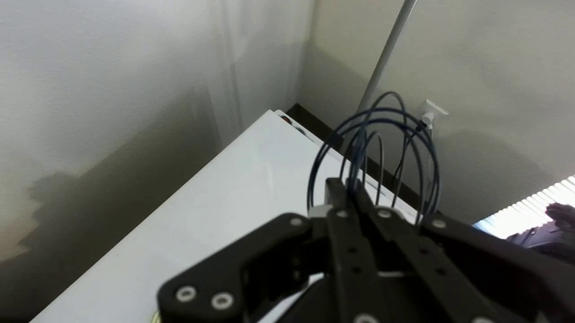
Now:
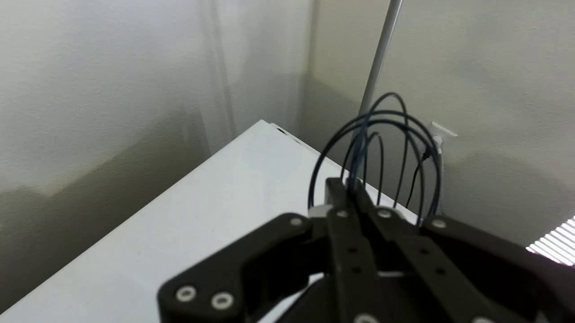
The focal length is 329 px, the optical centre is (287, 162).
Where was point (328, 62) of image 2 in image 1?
[331, 32]
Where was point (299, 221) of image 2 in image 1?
on the gripper
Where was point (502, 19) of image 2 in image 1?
[500, 15]
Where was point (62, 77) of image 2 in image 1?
[87, 78]
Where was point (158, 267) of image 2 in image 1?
[188, 249]
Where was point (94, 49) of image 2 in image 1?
[113, 50]
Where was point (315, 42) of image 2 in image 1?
[318, 11]
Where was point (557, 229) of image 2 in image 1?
[527, 198]
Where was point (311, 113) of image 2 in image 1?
[311, 78]
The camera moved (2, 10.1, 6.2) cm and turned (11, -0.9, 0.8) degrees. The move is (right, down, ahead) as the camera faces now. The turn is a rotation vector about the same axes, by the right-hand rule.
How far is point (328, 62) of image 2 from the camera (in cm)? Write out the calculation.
In image 1: (331, 32)
Lens distortion: small
With the camera's turn undone = (331, 32) rotated by (-11, 0.9, -0.8) degrees = (332, 100)
Shift in y = 100 - 62 = 38 px
Pixels from centre = 100 - 162 = -62 px
Depth = (focal length × move down - pixels from centre × move ahead) / shift = (329 × 10.1 - (-62) × 6.2) / 38 = (3322.9 - (-384.4)) / 38 = 3707.3 / 38 = 97.6 cm
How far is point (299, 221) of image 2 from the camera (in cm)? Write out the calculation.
In image 1: it moves with the camera, so can't triangulate
Depth ≈ 11.9 cm
